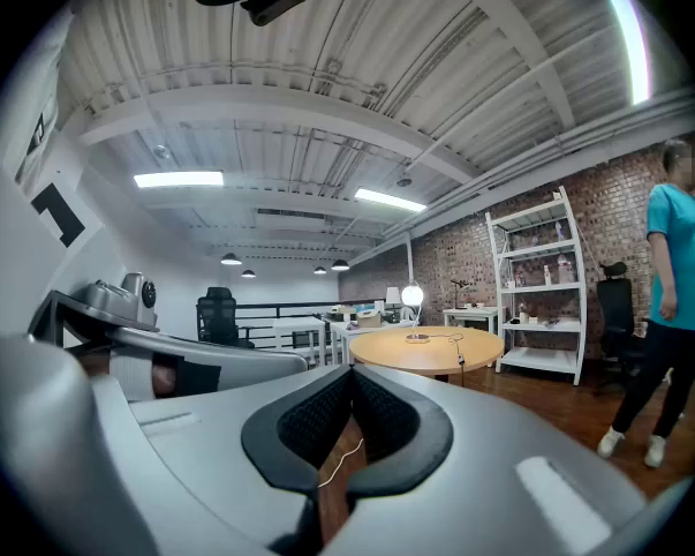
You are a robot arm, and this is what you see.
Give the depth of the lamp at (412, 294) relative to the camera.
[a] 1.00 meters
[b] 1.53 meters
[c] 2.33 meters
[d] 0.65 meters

a

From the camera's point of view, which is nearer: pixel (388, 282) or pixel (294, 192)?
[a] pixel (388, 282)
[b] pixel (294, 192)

b

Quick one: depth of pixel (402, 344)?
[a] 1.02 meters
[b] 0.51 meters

a

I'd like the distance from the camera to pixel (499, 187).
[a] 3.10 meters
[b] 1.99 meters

b

